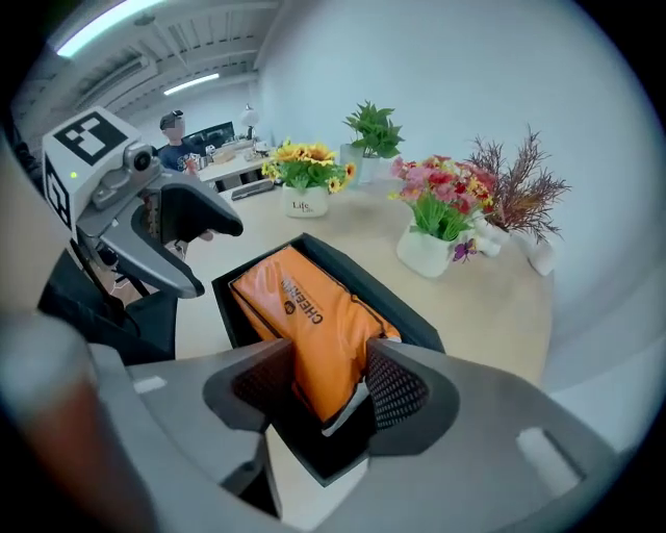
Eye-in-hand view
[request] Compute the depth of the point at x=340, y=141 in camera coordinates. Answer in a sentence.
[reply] The camera sees the point at x=340, y=141 at a depth of 0.884 meters.
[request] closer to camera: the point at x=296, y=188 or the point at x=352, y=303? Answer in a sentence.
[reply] Of the point at x=352, y=303 and the point at x=296, y=188, the one nearer the lens is the point at x=352, y=303.
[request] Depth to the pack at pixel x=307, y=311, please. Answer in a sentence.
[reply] Measured from the camera, the pack at pixel x=307, y=311 is 0.120 meters away.
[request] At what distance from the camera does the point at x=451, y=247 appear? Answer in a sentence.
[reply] The point at x=451, y=247 appears at a camera distance of 0.214 meters.
